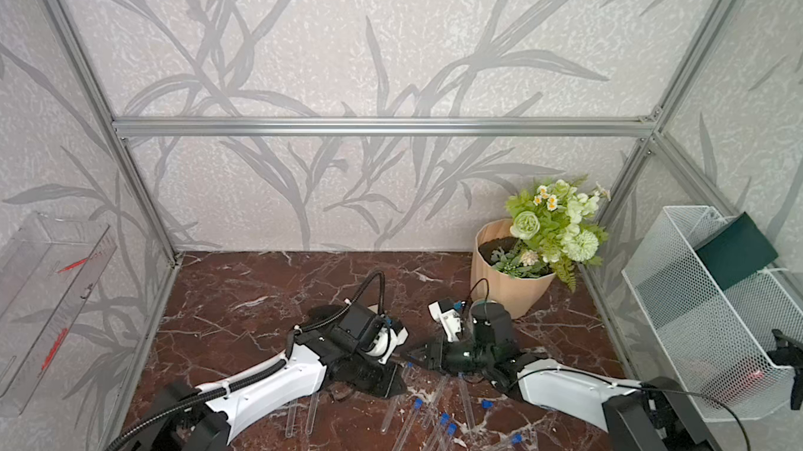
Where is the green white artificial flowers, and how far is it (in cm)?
(547, 242), 88.2 cm
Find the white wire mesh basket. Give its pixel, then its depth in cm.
(668, 274), 104.5 cm
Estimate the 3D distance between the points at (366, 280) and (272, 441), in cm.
41.3
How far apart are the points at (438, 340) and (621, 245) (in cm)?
67.7
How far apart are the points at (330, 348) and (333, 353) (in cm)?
1.1
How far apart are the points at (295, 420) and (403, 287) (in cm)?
44.7
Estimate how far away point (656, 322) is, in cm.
82.0
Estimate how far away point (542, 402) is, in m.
0.636
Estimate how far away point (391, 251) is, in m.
1.257
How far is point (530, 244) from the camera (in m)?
0.912
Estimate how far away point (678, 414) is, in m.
0.484
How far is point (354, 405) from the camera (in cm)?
94.2
